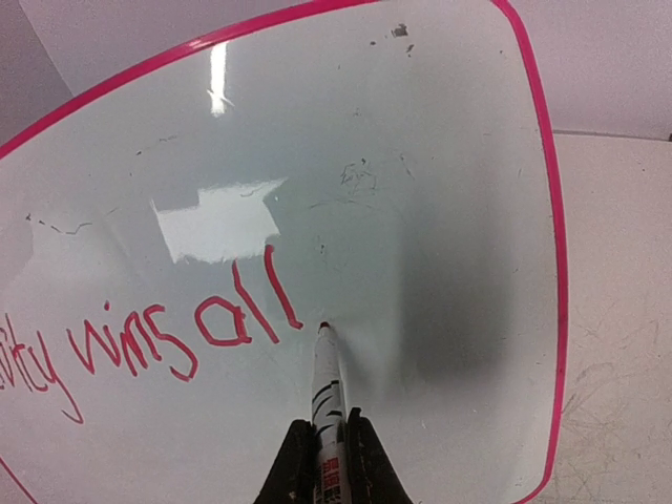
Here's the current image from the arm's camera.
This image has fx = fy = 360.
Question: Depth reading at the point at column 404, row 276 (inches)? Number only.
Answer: 5.5

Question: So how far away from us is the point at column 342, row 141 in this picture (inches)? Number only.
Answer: 5.0

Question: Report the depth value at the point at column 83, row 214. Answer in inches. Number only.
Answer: 5.2

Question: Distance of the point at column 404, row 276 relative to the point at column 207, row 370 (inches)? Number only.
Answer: 3.7

